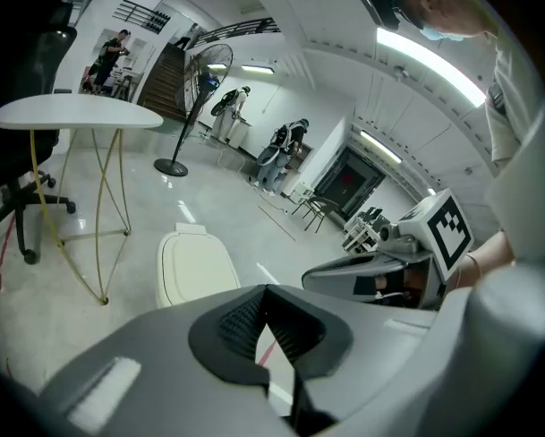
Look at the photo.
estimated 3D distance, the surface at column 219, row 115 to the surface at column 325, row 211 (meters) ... 3.19
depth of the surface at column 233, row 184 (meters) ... 2.02
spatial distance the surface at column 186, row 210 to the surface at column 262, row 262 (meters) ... 0.76
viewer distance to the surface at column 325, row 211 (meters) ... 2.28
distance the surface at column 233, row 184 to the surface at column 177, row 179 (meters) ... 0.90
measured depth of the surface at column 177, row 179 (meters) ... 1.22
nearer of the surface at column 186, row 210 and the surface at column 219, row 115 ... surface at column 186, row 210
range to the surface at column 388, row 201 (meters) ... 3.95
